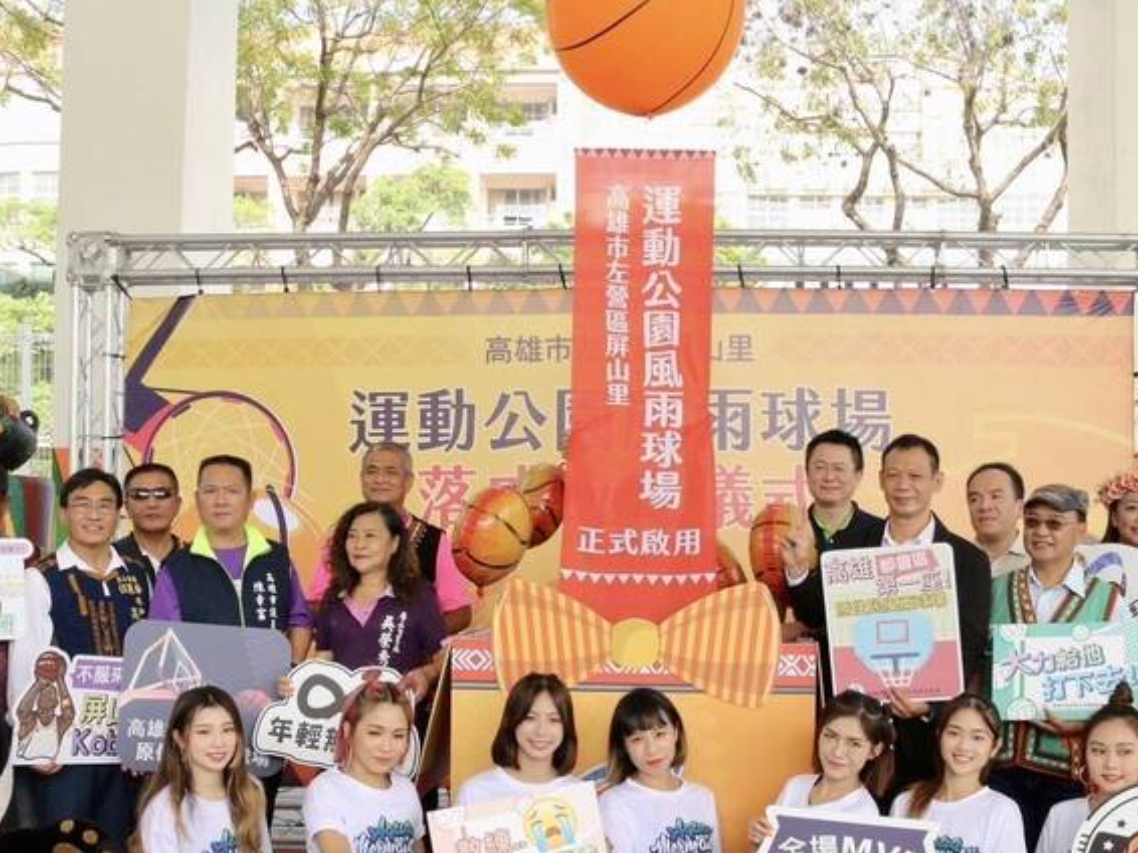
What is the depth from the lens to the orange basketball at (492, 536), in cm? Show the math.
Edges: (490, 486), (490, 586)
Real size parallel to the image plane ≈ 31.0 cm
Size in the image = 586 - 486 = 100 px
Focal length ≈ 1440 px
Distance = focal length × real size / size in the image = 1440 × 31.0 / 100 = 446.4 cm
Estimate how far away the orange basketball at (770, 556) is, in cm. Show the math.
Edges: (791, 503), (779, 609)
Real size parallel to the image plane ≈ 31.7 cm
Size in the image = √((791 - 779)² + (609 - 503)²) = 107 px
Distance = focal length × real size / size in the image = 1440 × 31.7 / 107 = 426.6 cm
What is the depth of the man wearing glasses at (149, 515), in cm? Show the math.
Edges: (162, 464), (150, 581)
Real size parallel to the image plane ≈ 34.1 cm
Size in the image = √((162 - 150)² + (581 - 464)²) = 118 px
Distance = focal length × real size / size in the image = 1440 × 34.1 / 118 = 416.1 cm
